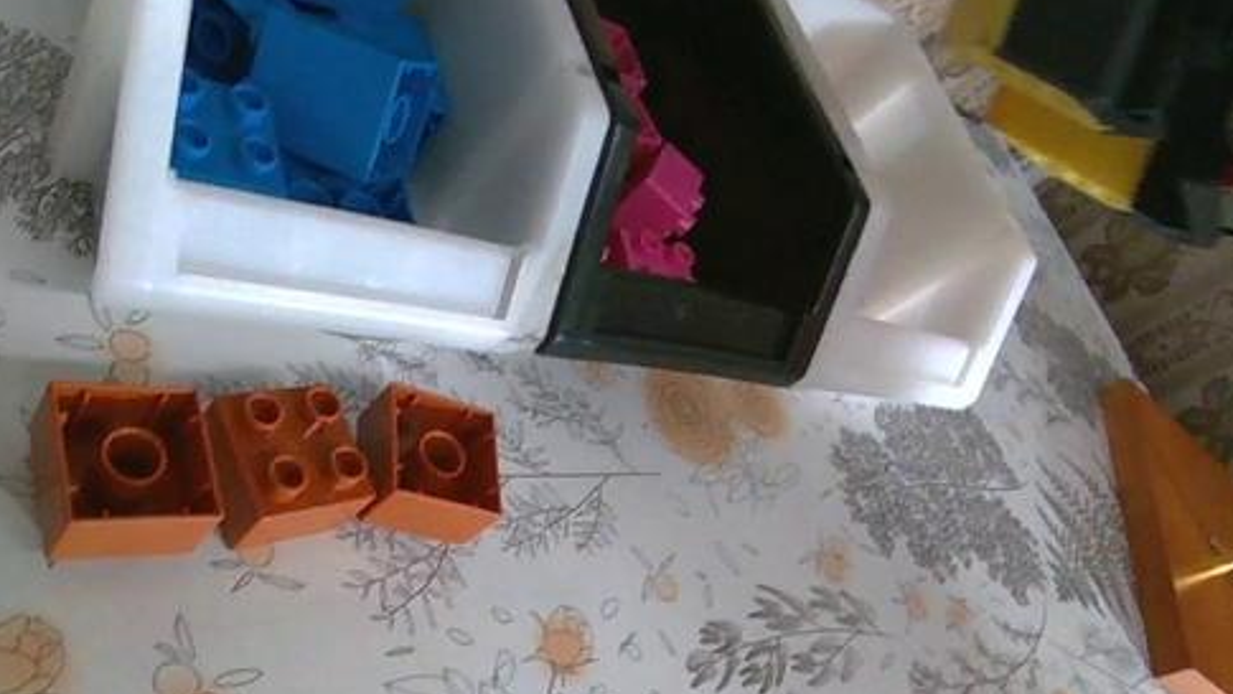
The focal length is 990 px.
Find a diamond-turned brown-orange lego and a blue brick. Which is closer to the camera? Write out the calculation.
Diamond-turned brown-orange lego: at (125, 476), depth ~ 19.9 cm
Blue brick: at (352, 100), depth ~ 24.7 cm
Comparison: 19.9 < 24.7
Answer: diamond-turned brown-orange lego
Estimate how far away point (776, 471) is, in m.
0.369
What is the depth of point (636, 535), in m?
0.310
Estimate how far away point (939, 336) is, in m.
0.398
